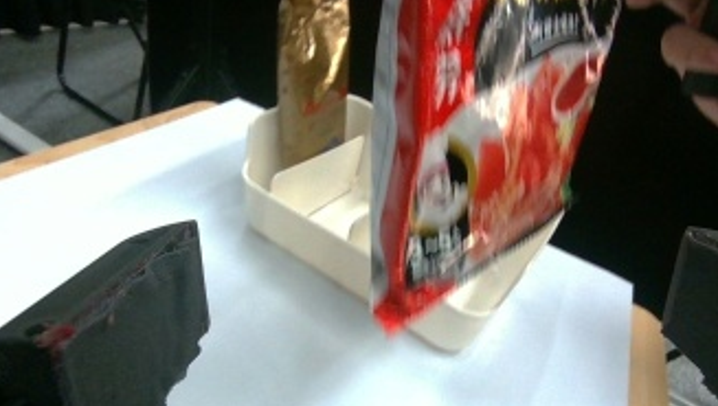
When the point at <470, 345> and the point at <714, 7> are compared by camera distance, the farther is the point at <470, 345>.
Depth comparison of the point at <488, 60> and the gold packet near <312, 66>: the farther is the gold packet near <312, 66>.
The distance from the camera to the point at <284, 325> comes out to 33.1 cm.
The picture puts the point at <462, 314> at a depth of 30.6 cm.
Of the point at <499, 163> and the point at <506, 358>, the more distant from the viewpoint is the point at <506, 358>.
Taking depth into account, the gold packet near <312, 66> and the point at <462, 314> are 21.6 cm apart.
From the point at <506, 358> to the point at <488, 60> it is 26.0 cm.
